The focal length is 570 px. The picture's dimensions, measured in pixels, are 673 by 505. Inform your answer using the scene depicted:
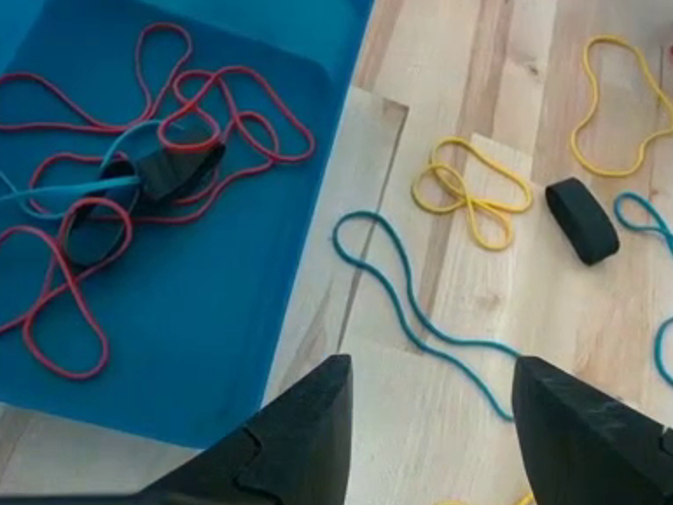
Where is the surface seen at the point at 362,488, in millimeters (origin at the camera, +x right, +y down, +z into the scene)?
(13, 113, 265)

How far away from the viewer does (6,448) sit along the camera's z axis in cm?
24.5

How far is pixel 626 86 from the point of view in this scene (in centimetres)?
41.4

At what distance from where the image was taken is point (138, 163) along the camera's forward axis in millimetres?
280

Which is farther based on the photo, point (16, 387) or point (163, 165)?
point (163, 165)

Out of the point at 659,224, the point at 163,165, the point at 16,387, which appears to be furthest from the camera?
the point at 659,224

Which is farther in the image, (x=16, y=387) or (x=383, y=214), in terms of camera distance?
(x=383, y=214)

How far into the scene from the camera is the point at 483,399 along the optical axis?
0.294m

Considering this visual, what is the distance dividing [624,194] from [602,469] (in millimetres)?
350

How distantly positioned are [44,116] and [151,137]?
5.4 cm

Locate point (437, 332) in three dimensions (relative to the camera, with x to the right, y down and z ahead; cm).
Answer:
(5.6, 4.4, 30.5)

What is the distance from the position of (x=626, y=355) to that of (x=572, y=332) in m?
0.037

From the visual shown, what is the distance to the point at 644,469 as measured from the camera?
0.196 ft

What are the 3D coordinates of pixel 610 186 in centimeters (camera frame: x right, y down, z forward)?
(18.7, -4.5, 37.2)

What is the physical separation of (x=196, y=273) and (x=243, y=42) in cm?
15.5

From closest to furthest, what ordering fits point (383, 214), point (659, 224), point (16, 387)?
1. point (16, 387)
2. point (383, 214)
3. point (659, 224)

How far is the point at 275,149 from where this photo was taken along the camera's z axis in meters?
0.329

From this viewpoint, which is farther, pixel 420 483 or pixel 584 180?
pixel 584 180

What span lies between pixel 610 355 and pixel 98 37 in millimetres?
349

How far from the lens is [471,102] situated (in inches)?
14.83

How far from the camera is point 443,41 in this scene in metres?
0.394

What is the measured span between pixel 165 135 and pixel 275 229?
78mm

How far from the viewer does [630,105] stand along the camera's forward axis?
40.7cm
